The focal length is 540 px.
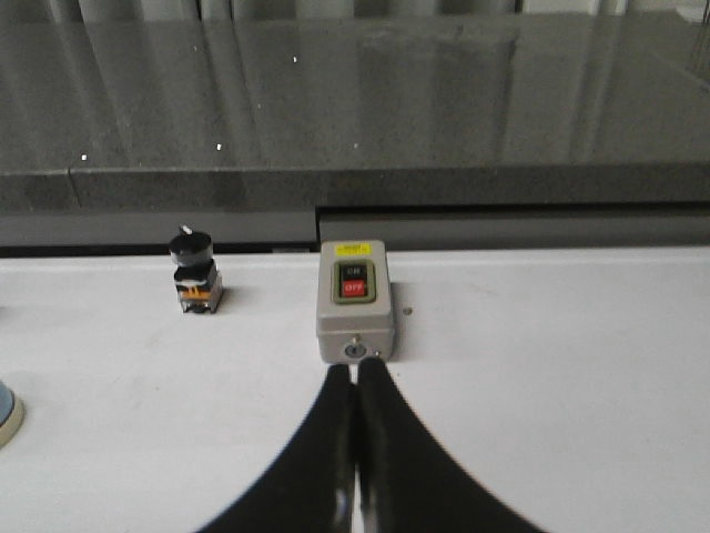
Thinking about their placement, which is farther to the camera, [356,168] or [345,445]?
[356,168]

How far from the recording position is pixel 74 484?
0.35m

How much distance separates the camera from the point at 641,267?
0.53 m

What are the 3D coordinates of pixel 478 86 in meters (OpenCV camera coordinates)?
(0.160, -0.211, 0.691)

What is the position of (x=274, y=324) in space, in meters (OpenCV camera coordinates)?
(-0.066, 0.061, 0.469)

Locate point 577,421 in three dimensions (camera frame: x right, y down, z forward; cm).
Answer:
(15.5, 11.5, 37.8)

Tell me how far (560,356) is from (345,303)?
0.17 metres

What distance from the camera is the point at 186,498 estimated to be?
0.34 m

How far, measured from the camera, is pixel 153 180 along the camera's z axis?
0.51 meters

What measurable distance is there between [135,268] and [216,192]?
0.12 metres

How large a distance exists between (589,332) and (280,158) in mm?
315

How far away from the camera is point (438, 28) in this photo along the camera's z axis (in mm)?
943

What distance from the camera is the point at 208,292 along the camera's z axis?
46.9cm

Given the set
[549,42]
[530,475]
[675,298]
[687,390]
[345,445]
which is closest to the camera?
[345,445]

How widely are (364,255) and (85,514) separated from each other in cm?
26.4

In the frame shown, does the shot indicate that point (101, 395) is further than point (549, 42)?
No

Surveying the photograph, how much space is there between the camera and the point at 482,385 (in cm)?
40.8

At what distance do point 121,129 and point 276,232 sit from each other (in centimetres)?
20.7

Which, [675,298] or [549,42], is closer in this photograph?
[675,298]

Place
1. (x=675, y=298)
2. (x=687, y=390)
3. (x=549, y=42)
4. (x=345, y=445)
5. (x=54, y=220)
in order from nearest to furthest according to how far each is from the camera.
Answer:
(x=345, y=445)
(x=687, y=390)
(x=675, y=298)
(x=54, y=220)
(x=549, y=42)

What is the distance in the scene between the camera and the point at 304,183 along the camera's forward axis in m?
0.51

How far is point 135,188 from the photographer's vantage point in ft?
1.68

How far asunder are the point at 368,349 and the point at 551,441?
14.1cm
